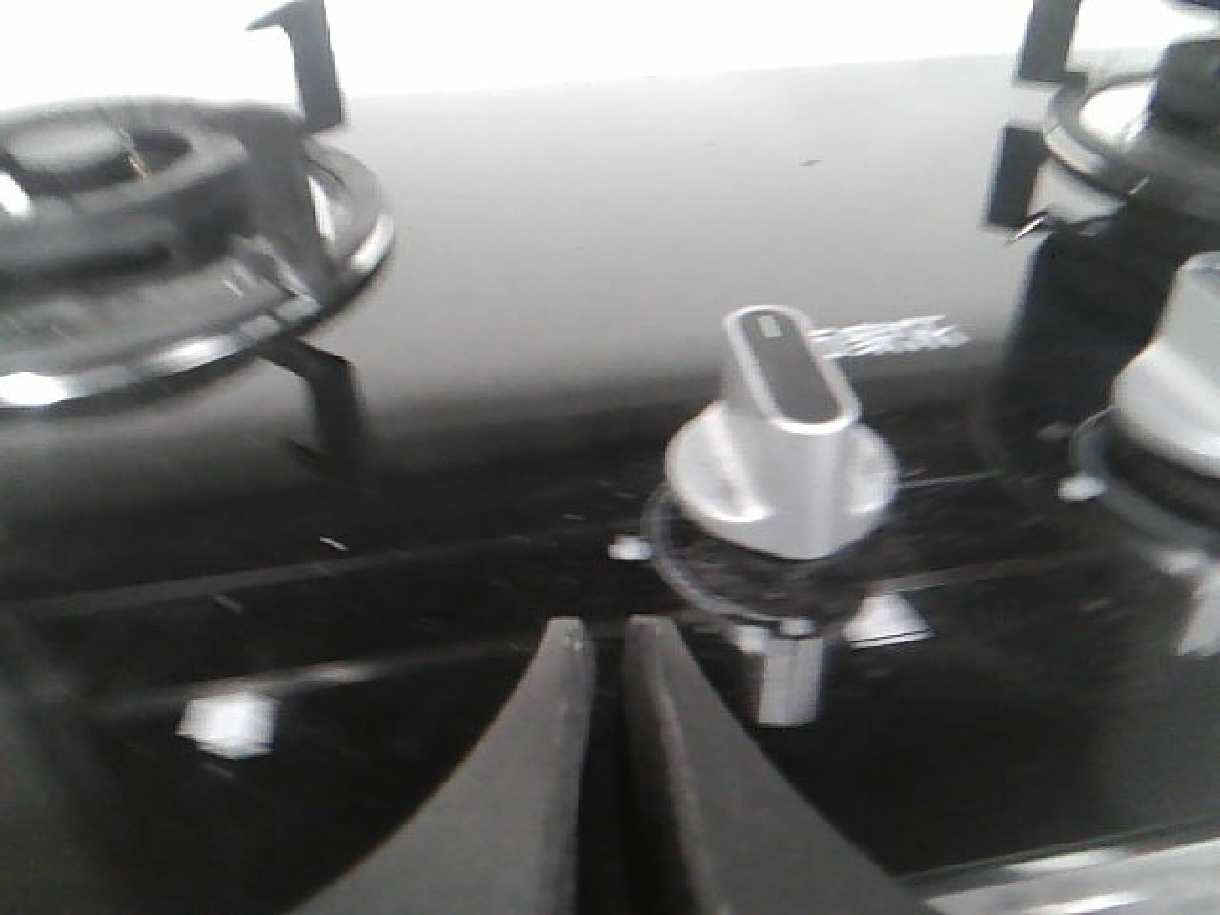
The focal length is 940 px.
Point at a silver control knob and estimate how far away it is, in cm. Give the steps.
Pixel: (776, 467)
Endpoints: (747, 545), (829, 361)
Span in pixels = sqrt((829 - 747)**2 + (545 - 361)**2) = 201 px
Actual span ~ 3.7 cm
Distance = focal length * actual span / span in pixels = 940 * 3.7 / 201 = 17.3 cm
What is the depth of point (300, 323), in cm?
27.4
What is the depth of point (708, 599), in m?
0.18
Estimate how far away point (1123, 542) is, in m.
0.19
